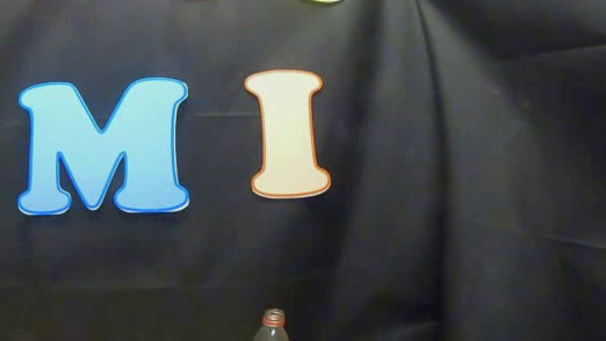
Depth reading at the spot at pixel (131, 31)?
1. 26.5 inches
2. 17.1 inches
1
Depth reading at the spot at pixel (405, 0)?
1. 127.6 inches
2. 33.9 inches
3. 65.7 inches
4. 247.8 inches
2
Depth reading at the spot at pixel (163, 154)?
1. 27.2 inches
2. 53.4 inches
3. 7.1 inches
4. 13.9 inches
1
Depth reading at the spot at pixel (221, 145)?
1. 18.1 inches
2. 28.8 inches
2
Depth reading at the spot at pixel (128, 104)?
1. 26.3 inches
2. 109.7 inches
3. 53.7 inches
4. 12.9 inches
1
Depth reading at the spot at pixel (483, 281)?
1. 12.5 inches
2. 26.8 inches
2
